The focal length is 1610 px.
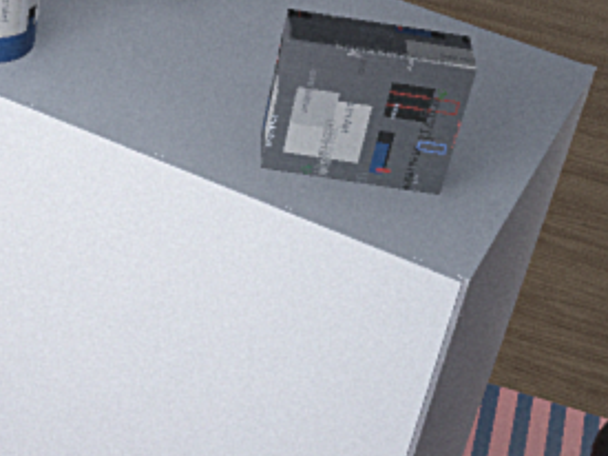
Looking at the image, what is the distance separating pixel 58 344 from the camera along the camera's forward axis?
0.81 meters

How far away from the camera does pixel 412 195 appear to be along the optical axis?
0.75 m

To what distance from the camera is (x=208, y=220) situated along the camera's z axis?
739 mm

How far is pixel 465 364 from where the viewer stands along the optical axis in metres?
0.83

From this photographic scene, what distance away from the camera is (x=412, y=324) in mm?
724

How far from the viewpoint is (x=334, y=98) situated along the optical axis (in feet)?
2.37

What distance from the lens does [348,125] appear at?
0.73m

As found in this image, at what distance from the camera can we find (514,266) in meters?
0.88
